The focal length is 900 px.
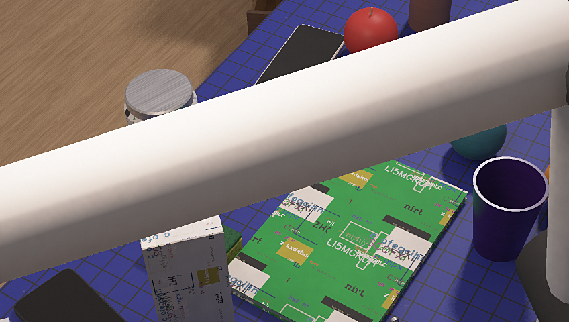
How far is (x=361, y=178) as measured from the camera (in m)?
1.026

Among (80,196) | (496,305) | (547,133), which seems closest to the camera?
(80,196)

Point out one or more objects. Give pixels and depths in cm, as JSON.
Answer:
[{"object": "cup", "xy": [506, 191], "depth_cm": 95.2}, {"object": "book", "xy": [345, 245], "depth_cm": 96.0}]

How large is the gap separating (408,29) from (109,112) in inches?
44.46

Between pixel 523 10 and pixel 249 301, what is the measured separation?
1.658 feet

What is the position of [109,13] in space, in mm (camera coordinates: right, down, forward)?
(-478, -402, 2462)

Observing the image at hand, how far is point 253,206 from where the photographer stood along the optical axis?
1017 mm

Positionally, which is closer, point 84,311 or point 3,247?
point 3,247

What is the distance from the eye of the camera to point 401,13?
4.118 ft

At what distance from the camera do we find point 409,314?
91.0 centimetres

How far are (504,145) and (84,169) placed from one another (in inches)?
26.54

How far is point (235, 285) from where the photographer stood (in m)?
0.929

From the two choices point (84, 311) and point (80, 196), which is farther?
point (84, 311)

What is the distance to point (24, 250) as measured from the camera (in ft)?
1.694

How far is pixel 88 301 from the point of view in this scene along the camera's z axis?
0.924 meters

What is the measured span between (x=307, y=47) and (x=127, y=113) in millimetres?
305

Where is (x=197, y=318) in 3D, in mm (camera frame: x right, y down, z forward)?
(-78, 141, 807)

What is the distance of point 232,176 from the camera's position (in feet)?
1.667
